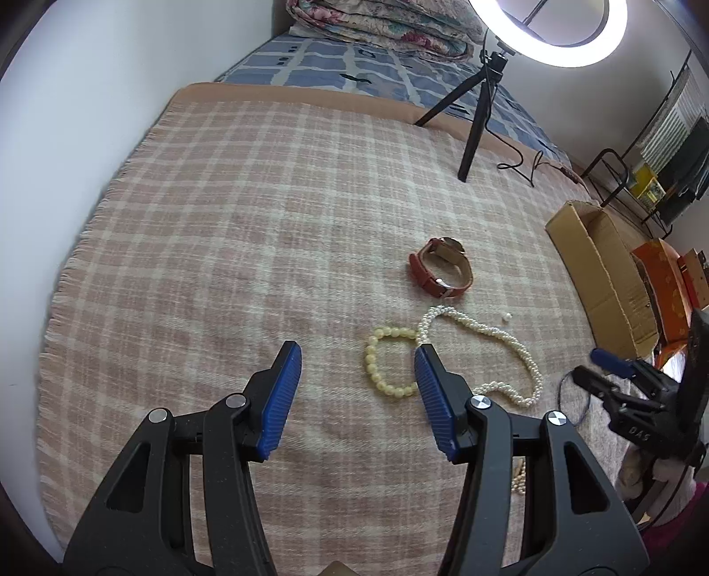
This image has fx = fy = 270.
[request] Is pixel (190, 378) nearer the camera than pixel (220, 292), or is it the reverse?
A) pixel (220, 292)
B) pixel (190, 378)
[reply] B)
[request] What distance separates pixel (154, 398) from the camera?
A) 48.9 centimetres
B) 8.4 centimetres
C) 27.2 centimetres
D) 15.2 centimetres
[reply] D)
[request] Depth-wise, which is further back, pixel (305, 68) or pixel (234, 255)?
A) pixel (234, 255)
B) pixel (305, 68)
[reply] B)
